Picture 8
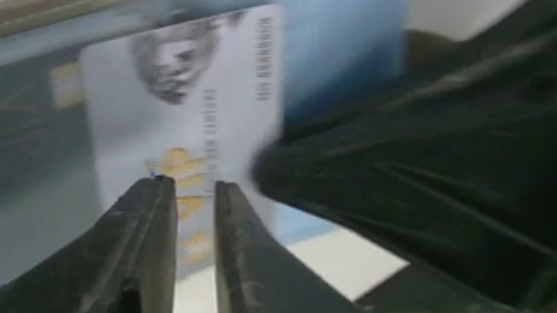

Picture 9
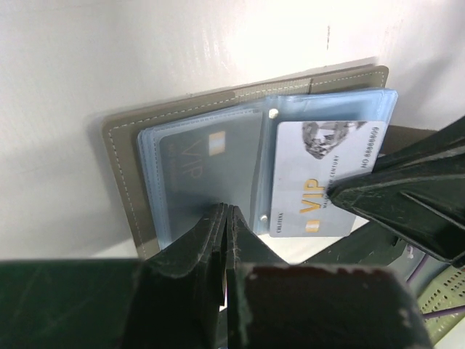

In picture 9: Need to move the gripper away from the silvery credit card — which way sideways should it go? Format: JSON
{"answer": "left"}
